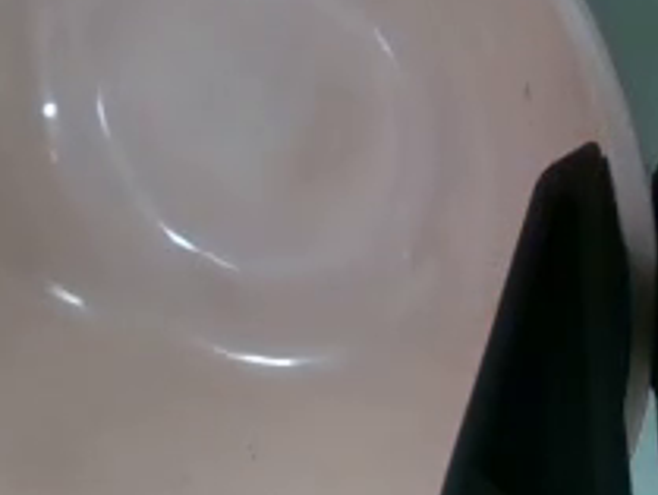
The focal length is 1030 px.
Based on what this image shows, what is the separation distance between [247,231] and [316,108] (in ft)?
0.088

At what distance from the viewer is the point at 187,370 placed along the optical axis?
0.192 m

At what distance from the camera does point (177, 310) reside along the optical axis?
7.65 inches

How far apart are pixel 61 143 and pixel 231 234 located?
1.29 inches

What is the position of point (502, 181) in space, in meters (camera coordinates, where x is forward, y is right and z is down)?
(0.150, 0.025, -0.010)

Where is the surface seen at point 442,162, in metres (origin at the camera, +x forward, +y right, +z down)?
(0.162, 0.018, -0.013)

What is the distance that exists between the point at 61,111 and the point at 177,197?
2.4cm

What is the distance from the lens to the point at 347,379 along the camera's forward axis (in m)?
0.181

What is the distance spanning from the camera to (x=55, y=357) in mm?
193

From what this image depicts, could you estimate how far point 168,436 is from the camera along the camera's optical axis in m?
0.186

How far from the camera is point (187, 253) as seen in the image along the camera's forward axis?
0.192 m

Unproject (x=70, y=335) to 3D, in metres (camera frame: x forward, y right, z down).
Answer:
(0.195, -0.044, 0.015)

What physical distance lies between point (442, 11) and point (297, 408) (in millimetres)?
74

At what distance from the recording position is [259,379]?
0.619 ft

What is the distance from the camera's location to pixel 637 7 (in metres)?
0.253

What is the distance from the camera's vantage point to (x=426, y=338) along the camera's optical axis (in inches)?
6.71
